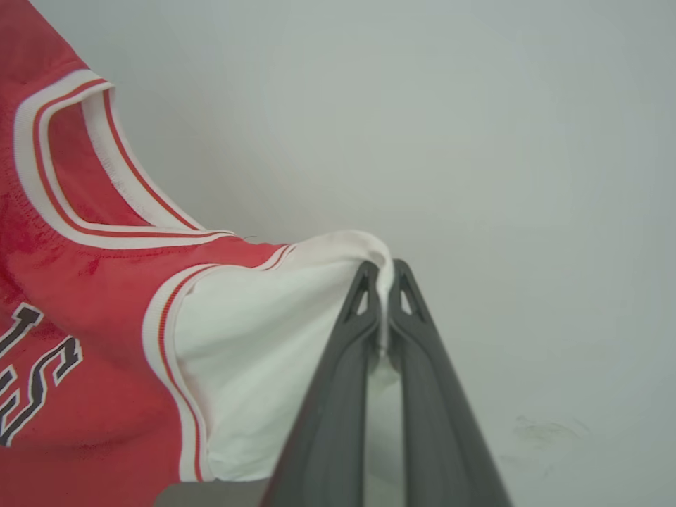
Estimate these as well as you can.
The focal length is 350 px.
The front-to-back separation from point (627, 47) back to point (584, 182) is 5.3 centimeters.
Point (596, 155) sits 28.1 centimeters from the camera.
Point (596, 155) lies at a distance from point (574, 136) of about 2.7 centimeters.
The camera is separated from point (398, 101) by 32.7 centimeters.
